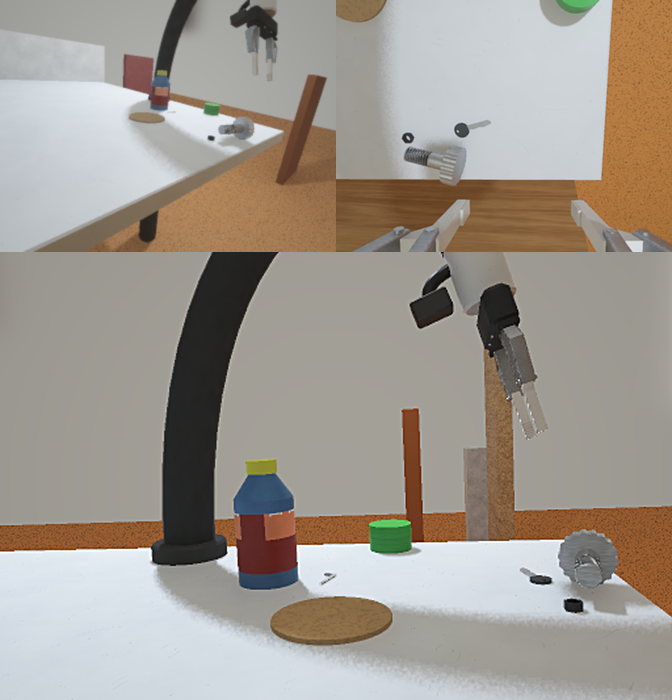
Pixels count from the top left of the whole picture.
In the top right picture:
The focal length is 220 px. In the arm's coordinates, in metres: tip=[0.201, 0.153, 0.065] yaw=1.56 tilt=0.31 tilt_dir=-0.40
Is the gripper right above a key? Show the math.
Key: at (467, 128)
Spot straight below the gripper: (533, 141)
Gap right in the picture ≈ -0.082 m
Gap up in the picture ≈ 0.014 m
Picture right, in the arm's axes = (cos(yaw), sin(yaw)) = (cos(1.56), sin(1.56)) = (0.011, 1.000)
Picture up, in the arm's axes = (-sin(yaw), cos(yaw)) = (-1.000, 0.011)
Move = gap right · picture right + gap up · picture up = -0.082 · (0.011, 1.000) + 0.014 · (-1.000, 0.011) = (-0.015, -0.082) m
Target = tip + move = (0.201, 0.153) + (-0.015, -0.082) = (0.186, 0.071) m
Distance to move = √((-0.015)² + (-0.082)²) = 0.083 m
Lined up (within 0.02 m)? 0.083 ≥ 0.02, so no
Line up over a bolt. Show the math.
Bolt: at (434, 160)
Spot straight below the gripper: (533, 141)
Gap right in the picture ≈ -0.115 m
Gap up in the picture ≈ -0.017 m
Picture right, in the arm's axes = (cos(yaw), sin(yaw)) = (cos(1.56), sin(1.56)) = (0.011, 1.000)
Picture up, in the arm's axes = (-sin(yaw), cos(yaw)) = (-1.000, 0.011)
Move = gap right · picture right + gap up · picture up = -0.115 · (0.011, 1.000) + (-0.017) · (-1.000, 0.011) = (0.016, -0.115) m
Target = tip + move = (0.201, 0.153) + (0.016, -0.115) = (0.217, 0.038) m
Distance to move = √(0.016² + (-0.115)²) = 0.116 m
Lined up before moving (within 0.02 m)? 0.116 ≥ 0.02, so no
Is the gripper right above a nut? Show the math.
Nut: at (405, 139)
Spot straight below the gripper: (533, 141)
Gap right in the picture ≈ -0.168 m
Gap up in the picture ≈ -0.004 m
Picture right, in the arm's axes = (cos(yaw), sin(yaw)) = (cos(1.56), sin(1.56)) = (0.011, 1.000)
Picture up, in the arm's axes = (-sin(yaw), cos(yaw)) = (-1.000, 0.011)
Move = gap right · picture right + gap up · picture up = -0.168 · (0.011, 1.000) + (-0.004) · (-1.000, 0.011) = (0.002, -0.168) m
Target = tip + move = (0.201, 0.153) + (0.002, -0.168) = (0.203, -0.015) m
Distance to move = √(0.002² + (-0.168)²) = 0.168 m
Lined up (within 0.02 m)? 0.168 ≥ 0.02, so no
